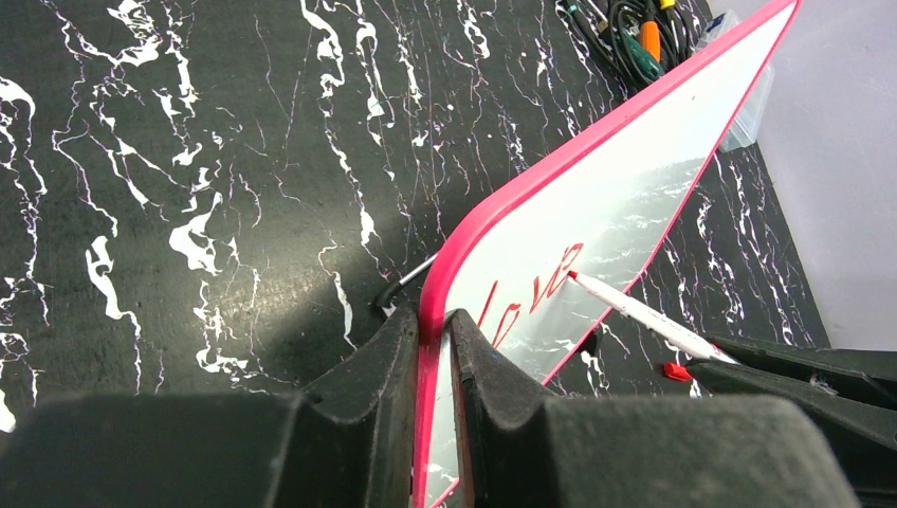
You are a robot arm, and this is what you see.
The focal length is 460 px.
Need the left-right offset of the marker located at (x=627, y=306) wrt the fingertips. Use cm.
Right by 9.6 cm
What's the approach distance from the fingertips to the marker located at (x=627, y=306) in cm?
4.5 cm
